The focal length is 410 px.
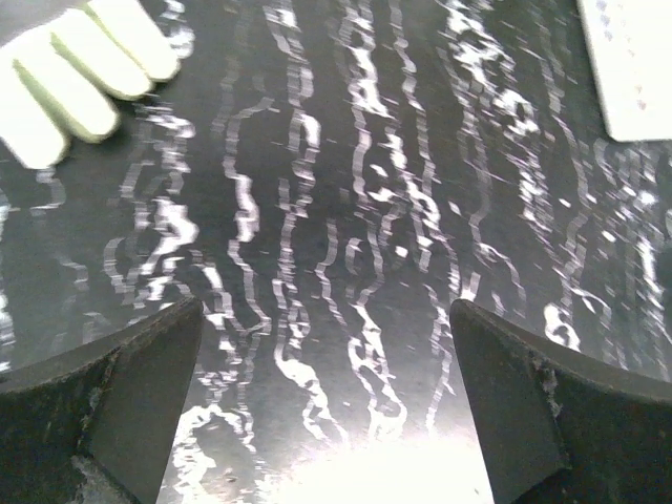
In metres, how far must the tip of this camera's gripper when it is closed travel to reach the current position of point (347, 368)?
0.173

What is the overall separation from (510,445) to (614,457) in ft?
0.130

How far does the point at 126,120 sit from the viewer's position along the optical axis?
31.3 cm

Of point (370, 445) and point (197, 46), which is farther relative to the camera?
point (197, 46)

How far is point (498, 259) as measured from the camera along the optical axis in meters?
0.338

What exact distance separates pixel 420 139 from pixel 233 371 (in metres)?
0.237

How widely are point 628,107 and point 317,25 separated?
288 millimetres

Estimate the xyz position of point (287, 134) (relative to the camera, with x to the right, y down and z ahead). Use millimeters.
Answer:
(-33, -97, 329)

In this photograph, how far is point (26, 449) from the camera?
64mm

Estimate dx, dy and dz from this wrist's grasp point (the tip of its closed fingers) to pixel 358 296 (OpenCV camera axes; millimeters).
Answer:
(24, 13, 168)

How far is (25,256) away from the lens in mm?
289

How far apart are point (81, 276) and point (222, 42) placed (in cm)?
21.3

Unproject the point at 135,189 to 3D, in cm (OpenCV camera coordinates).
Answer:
(-14.3, -5.0, 30.6)

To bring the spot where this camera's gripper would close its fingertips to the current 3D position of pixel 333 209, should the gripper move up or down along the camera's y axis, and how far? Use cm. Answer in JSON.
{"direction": "up", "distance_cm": 5.5}

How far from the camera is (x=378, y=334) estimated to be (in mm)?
315

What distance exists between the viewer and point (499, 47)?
0.369 metres

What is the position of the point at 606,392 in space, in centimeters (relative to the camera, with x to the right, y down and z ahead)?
(4.6, 2.2, 6.7)

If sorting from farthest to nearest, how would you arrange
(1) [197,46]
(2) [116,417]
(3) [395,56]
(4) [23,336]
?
1. (3) [395,56]
2. (1) [197,46]
3. (4) [23,336]
4. (2) [116,417]

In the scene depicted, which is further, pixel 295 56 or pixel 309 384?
pixel 295 56

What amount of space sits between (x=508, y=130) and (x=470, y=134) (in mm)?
36

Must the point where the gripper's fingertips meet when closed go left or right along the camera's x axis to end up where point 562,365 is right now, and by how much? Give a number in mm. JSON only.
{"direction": "right", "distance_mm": 49}

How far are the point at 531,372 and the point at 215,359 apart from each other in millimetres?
246

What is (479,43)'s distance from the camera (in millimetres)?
366

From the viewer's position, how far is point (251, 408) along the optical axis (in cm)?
29.5

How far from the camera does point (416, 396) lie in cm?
31.2

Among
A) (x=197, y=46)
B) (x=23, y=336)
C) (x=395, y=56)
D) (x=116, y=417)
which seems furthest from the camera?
(x=395, y=56)

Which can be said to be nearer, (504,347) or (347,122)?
(504,347)
